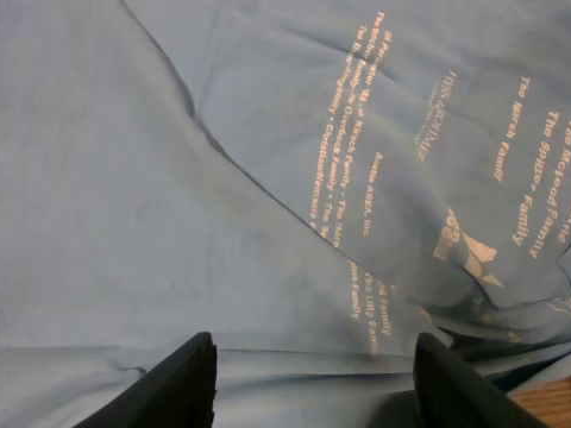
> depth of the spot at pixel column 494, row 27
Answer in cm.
26.4
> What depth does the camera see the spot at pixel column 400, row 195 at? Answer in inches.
9.7
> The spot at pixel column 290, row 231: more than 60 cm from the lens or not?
no
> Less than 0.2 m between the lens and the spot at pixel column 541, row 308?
no
